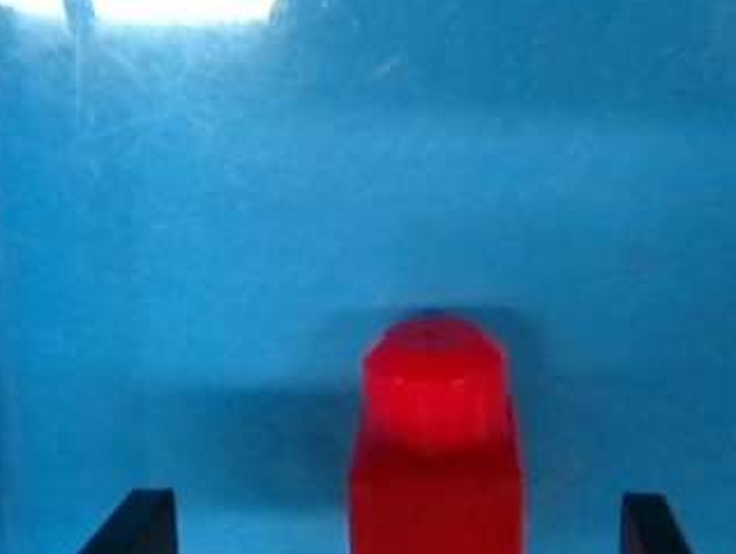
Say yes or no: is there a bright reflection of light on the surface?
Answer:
Yes, there is a bright white reflection near the top left.
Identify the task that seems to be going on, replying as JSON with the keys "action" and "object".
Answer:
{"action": "pick up", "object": "red block"}
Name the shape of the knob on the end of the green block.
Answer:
The block is red; its knob is roundish.
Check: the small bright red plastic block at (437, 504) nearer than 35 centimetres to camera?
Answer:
Yes
